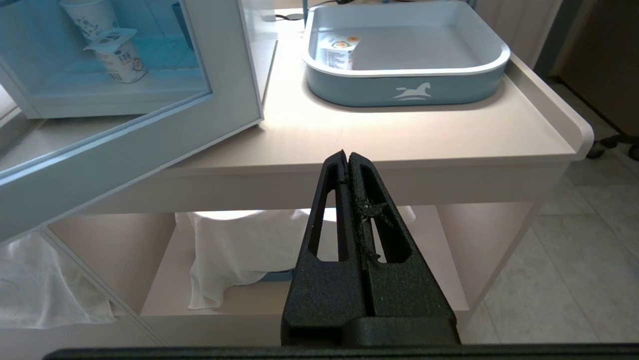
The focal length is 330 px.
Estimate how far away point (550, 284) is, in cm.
121.6
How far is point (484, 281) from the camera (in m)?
0.692
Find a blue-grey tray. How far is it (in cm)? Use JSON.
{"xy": [404, 90], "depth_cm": 50.2}
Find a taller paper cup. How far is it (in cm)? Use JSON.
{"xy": [90, 18], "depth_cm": 53.3}
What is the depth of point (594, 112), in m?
1.922
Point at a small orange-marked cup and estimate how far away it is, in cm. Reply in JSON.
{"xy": [341, 52], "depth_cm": 54.0}
